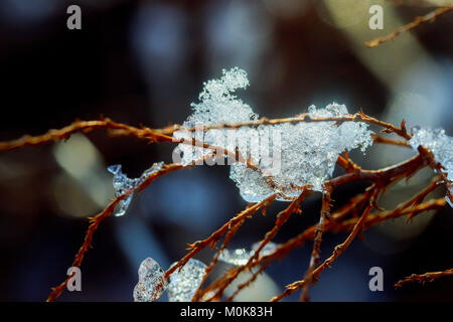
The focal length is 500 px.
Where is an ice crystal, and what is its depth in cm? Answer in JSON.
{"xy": [258, 142], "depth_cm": 11.0}
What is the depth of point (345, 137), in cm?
11.2
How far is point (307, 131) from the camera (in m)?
0.110
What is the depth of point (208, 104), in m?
0.114
